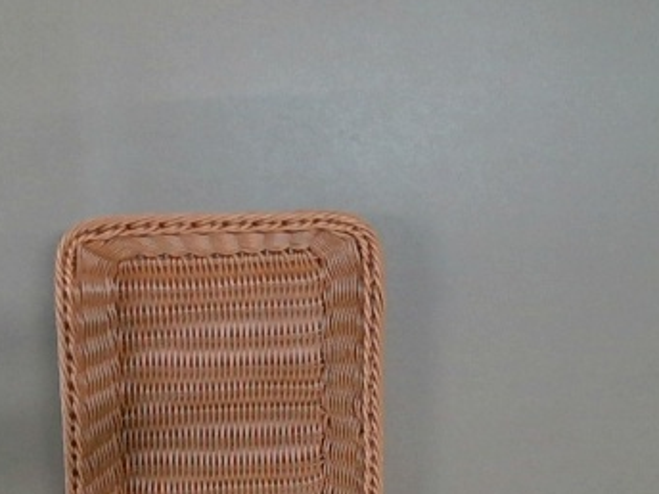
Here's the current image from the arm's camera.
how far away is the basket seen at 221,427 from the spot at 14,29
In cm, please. 36 centimetres.
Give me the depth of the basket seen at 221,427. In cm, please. 61 centimetres.
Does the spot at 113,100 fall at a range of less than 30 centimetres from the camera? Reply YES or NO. NO.
